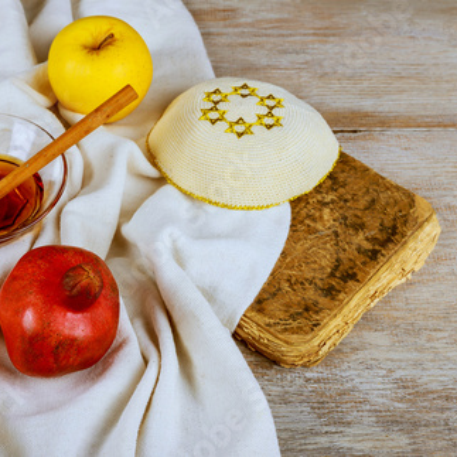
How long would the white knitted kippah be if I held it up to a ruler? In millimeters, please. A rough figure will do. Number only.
158
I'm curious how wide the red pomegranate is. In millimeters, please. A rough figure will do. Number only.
93
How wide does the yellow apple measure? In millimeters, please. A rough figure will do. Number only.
85
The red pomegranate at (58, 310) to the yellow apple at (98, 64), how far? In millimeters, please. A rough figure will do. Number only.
226
